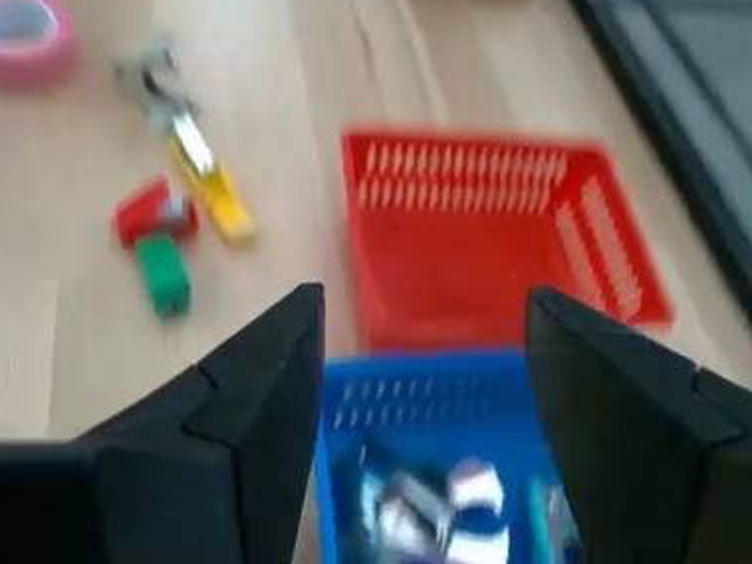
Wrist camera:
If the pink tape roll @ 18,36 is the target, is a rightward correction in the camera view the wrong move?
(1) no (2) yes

2

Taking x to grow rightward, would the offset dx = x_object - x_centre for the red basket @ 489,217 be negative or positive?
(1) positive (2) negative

1

